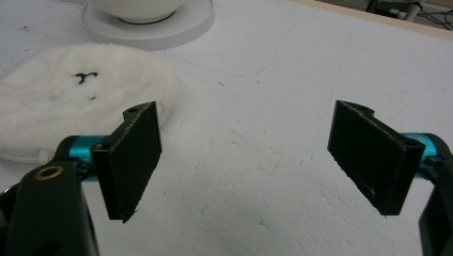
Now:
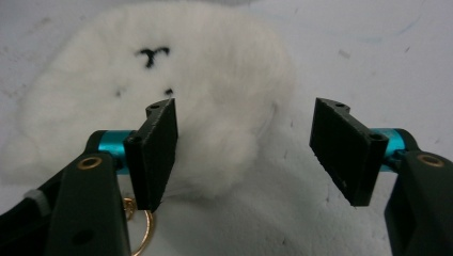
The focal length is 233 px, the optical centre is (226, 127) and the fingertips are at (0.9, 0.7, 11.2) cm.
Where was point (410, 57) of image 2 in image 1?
[260, 86]
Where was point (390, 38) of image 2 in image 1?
[250, 76]
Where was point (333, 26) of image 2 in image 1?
[217, 67]
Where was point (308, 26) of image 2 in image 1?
[201, 66]
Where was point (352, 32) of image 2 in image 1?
[228, 71]
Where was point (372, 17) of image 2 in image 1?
[241, 63]
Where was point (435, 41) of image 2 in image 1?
[275, 78]
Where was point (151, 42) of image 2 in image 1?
[84, 69]
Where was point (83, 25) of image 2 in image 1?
[32, 56]
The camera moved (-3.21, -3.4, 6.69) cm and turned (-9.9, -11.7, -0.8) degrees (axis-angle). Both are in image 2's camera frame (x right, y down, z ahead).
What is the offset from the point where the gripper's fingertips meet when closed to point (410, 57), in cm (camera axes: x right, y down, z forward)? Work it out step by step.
Same point in image 1: (260, 86)
Lens distortion: small
With the camera's turn undone = (260, 86) rotated by (9.9, 11.7, 0.8) degrees = (315, 40)
Shift in x = 315 - 410 = -95 px
Pixels from centre = 315 - 226 = 89 px
Depth = (focal length * move right - pixels from centre * move ahead) / shift = (233 * (-3.21) - 89 * 6.69) / (-95) = (-747.93 - 595.41) / (-95) = -1343.34 / (-95) = 14.1 cm
Right of the camera ≈ 11.3 cm
Down from the camera ≈ -4.3 cm
Offset = (right, down, depth) - fingertips = (11.3, -4.3, 14.1) - (0.9, 0.7, 11.2) = (10.4, -5.0, 2.9) cm
Would closing now pinch that exact spot? no
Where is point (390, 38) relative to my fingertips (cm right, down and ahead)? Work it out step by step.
Same point in image 1: (250, 76)
Lens distortion: small
With the camera's turn undone = (250, 76) rotated by (9.9, 11.7, 0.8) degrees = (304, 29)
Shift in x = 304 - 390 = -86 px
Pixels from centre = 304 - 226 = 78 px
Depth = (focal length * move right - pixels from centre * move ahead) / shift = (233 * (-3.21) - 78 * 6.69) / (-86) = (-747.93 - 521.82) / (-86) = -1269.75 / (-86) = 14.8 cm
Right of the camera ≈ 10.6 cm
Down from the camera ≈ -5.7 cm
Offset = (right, down, depth) - fingertips = (10.6, -5.7, 14.8) - (0.9, 0.7, 11.2) = (9.7, -6.4, 3.6) cm
Would closing now pinch that exact spot? no
